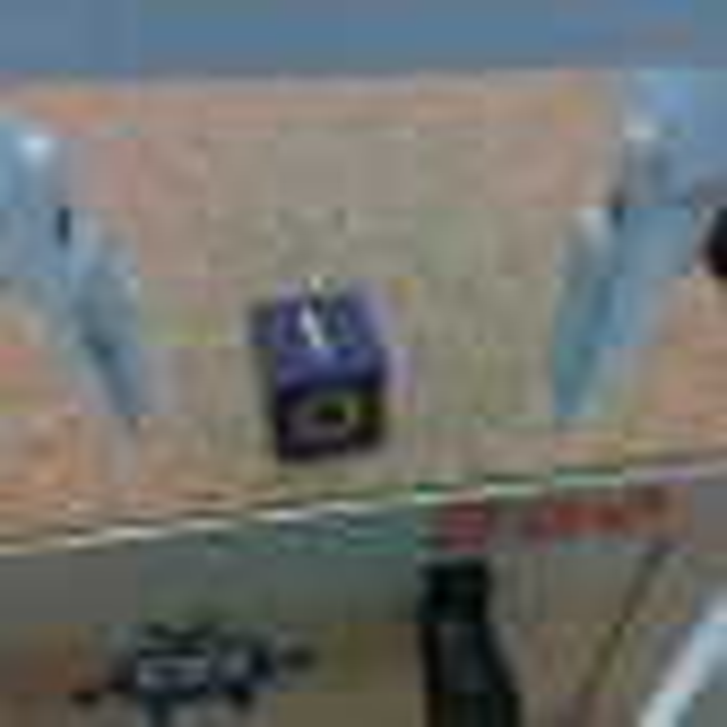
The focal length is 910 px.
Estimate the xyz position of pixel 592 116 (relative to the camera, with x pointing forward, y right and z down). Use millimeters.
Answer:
(418, 101, -114)

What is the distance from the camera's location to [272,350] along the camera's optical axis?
26.3 centimetres

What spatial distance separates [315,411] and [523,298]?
10.6cm

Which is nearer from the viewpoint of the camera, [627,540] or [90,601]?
[90,601]

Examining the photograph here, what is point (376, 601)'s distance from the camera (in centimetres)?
32.3

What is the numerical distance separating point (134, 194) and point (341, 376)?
157 mm

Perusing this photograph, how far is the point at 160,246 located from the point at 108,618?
0.136 m

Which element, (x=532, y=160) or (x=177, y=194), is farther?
(x=532, y=160)

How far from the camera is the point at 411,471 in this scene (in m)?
0.280

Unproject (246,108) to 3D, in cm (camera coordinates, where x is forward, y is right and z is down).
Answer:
(41.4, -5.7, -11.6)

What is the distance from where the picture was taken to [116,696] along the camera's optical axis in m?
0.349

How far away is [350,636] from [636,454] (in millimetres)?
130

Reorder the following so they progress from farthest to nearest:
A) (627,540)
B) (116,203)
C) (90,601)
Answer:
(116,203), (627,540), (90,601)

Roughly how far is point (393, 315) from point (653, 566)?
5.18 inches

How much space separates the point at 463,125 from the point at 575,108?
0.056 meters

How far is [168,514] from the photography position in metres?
0.266

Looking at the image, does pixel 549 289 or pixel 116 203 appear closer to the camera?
pixel 549 289

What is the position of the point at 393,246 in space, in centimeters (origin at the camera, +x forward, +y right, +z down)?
(35.2, 0.8, -4.6)

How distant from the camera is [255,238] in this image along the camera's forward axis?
13.86 inches

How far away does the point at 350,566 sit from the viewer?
301 mm

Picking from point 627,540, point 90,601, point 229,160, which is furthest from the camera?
point 229,160

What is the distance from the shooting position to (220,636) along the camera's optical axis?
0.325 metres

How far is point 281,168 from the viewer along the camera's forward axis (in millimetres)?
383
